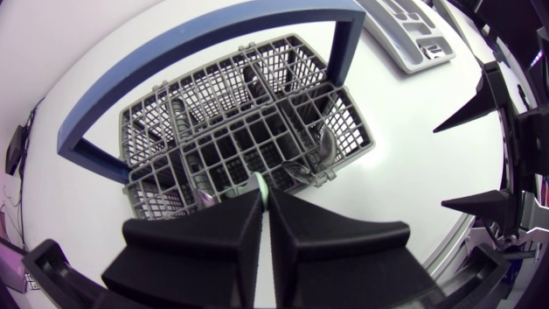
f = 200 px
Along the viewing direction, how far away is the spot at (x=422, y=112)? Use centimetres.

The photo places the spot at (x=422, y=112) at a depth of 30.0 cm.

depth from camera for the spot at (x=367, y=16)
Use centimetres.

The camera sees the spot at (x=367, y=16) at a depth of 31.0 cm.

Between the spot at (x=249, y=129) and the spot at (x=115, y=52), which is at greater depth?

Ranking the spot at (x=249, y=129) and the spot at (x=115, y=52) by depth, the farther comes out as the spot at (x=115, y=52).

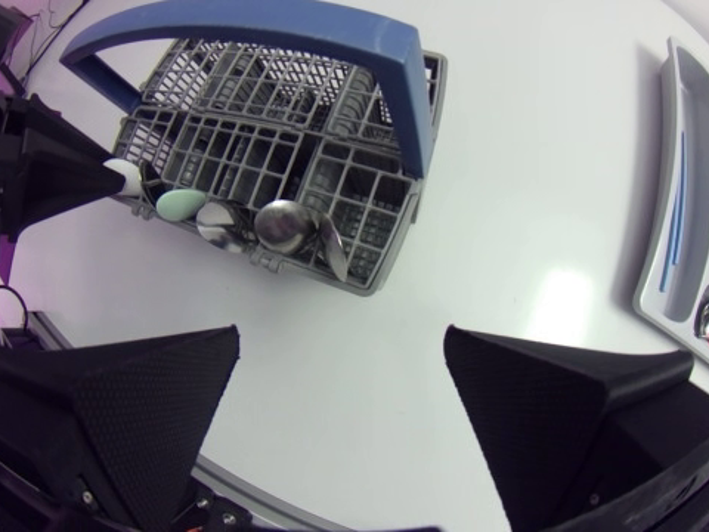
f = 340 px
Along the viewing direction, how far away is the pale green spoon @ (x=179, y=203)? Use centimetres.

The photo places the pale green spoon @ (x=179, y=203) at a depth of 16.5 cm.

depth from camera for the spot at (x=466, y=49)
Use centimetres.

The camera sees the spot at (x=466, y=49) at a depth of 28.8 cm.

Between the spot at (x=417, y=118) and the slim pale utensil handle @ (x=133, y=178), which is at greater depth?

Ranking the spot at (x=417, y=118) and the slim pale utensil handle @ (x=133, y=178) by depth, the farther comes out as the slim pale utensil handle @ (x=133, y=178).

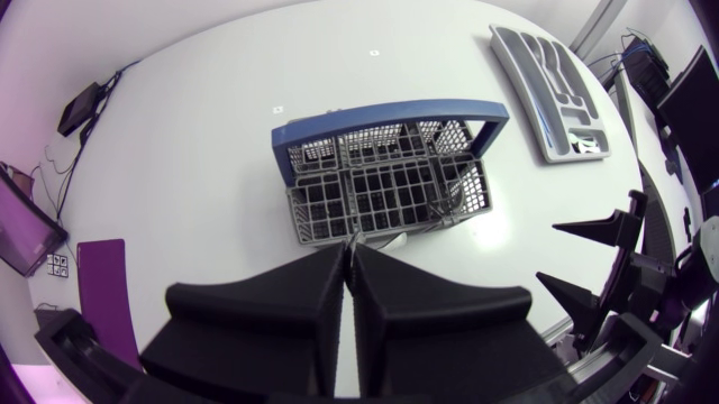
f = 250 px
Along the viewing direction, how far away is the spot at (x=353, y=211)? Use centimetres.

The photo places the spot at (x=353, y=211) at a depth of 25.9 cm.

depth from camera for the spot at (x=547, y=194)
Use centimetres.

The camera sees the spot at (x=547, y=194) at a depth of 37.7 cm.

Between the cutlery basket @ (x=388, y=185) and the white table @ (x=202, y=146), which is at greater depth?

Ranking the cutlery basket @ (x=388, y=185) and the white table @ (x=202, y=146) by depth, the farther comes out as the white table.

